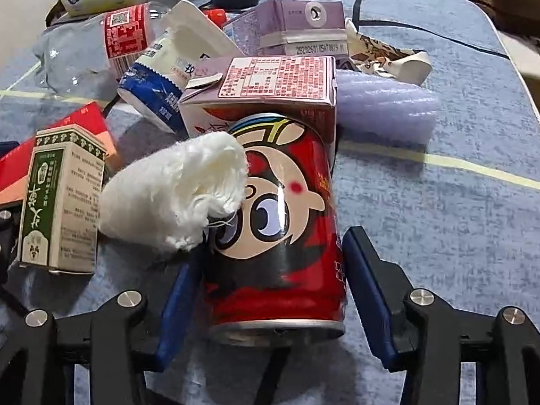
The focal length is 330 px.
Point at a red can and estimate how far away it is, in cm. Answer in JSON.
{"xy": [273, 270], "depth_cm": 9.3}
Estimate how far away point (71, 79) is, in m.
0.231
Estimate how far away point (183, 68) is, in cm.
16.9
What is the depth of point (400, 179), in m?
0.163
